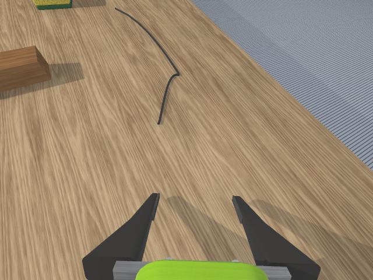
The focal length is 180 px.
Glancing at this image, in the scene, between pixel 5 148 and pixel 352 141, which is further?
pixel 352 141

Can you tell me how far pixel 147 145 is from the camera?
202 millimetres

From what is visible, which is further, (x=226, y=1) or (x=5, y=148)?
(x=226, y=1)

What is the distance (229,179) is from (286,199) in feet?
0.201

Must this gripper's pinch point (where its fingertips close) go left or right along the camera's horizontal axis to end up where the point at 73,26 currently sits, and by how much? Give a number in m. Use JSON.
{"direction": "left", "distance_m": 0.204}

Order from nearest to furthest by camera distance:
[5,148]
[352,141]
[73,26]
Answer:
1. [5,148]
2. [73,26]
3. [352,141]

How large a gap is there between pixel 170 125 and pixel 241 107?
0.101 m

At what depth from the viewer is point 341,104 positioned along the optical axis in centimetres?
111.6

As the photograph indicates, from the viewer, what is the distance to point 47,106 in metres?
0.220

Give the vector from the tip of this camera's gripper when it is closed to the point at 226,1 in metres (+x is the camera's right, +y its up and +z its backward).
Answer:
(0.380, 1.383, -1.524)

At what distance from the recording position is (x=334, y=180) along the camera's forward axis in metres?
0.197

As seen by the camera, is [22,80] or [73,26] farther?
[73,26]

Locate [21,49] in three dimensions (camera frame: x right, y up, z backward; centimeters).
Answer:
(-21.1, 11.6, -22.5)

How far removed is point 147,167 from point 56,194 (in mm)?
88

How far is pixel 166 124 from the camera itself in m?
0.218

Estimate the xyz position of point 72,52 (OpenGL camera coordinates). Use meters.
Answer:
(-0.175, 0.134, -0.271)

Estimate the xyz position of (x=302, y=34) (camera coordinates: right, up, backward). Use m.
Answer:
(0.982, 0.898, -1.494)

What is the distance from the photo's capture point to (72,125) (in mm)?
208

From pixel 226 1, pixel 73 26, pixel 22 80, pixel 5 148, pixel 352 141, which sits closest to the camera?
pixel 5 148

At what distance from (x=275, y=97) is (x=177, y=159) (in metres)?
0.171

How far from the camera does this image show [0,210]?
160 mm

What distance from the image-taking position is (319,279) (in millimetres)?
151

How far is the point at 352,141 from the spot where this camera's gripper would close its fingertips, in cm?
122.7

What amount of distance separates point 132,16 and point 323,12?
7.342ft

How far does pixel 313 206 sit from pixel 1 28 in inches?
20.19

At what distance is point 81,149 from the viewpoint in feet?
0.639
